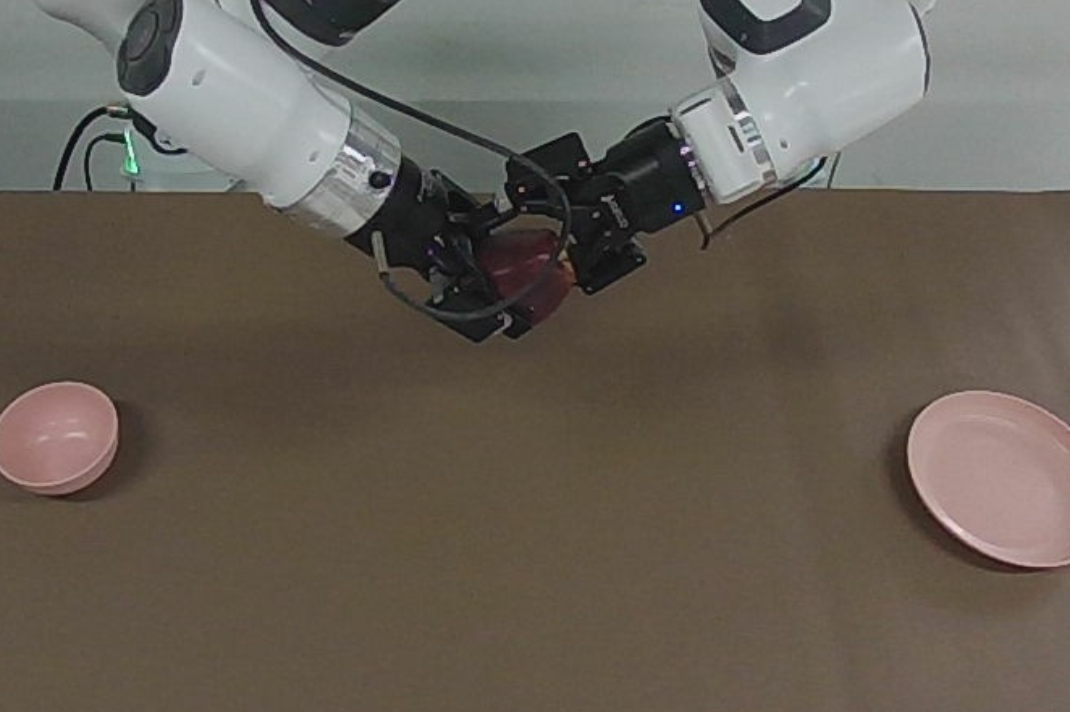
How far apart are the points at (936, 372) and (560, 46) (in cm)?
101.4
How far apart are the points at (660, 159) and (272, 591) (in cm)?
52.4
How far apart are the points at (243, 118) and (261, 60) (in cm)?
3.6
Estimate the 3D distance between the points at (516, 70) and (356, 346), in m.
0.960
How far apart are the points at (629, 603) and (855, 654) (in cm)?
20.6
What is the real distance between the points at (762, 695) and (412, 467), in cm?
38.9
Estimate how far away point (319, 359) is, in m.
1.090
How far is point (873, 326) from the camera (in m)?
1.116
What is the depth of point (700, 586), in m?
0.938
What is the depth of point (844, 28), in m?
0.684
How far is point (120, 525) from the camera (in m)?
0.965
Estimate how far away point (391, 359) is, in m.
1.092
